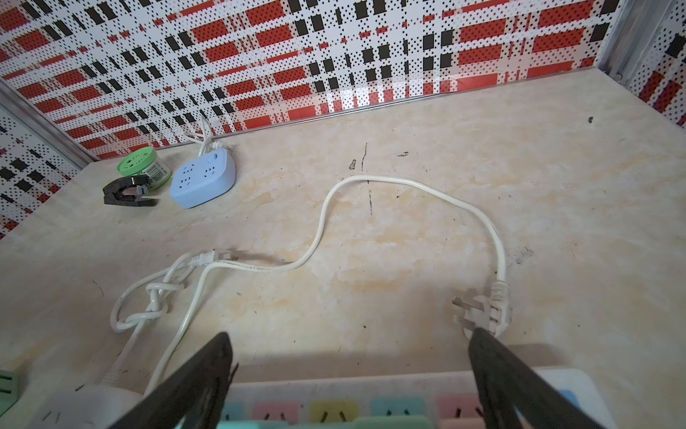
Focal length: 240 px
Operator: If this image were rotated 180 degrees, which side of the gripper would the power strip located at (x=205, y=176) be on, right or left?
Robot: right
Operator: In image pixels, stepping by dx = x of the plug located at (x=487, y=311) minus x of the power strip moves you which way, right or left?
Robot: right
Operator: If the gripper moves right in the camera's view, relative to the plug is it heading toward it or away from it?
Robot: toward it
Operator: Taking image rows numbered from the top, is the row of the power strip minus the row of the plug positive or negative?
Robot: negative
Operator: In image coordinates where y increases downward, which object has the smaller y value: the plug or the power strip?
Robot: the power strip
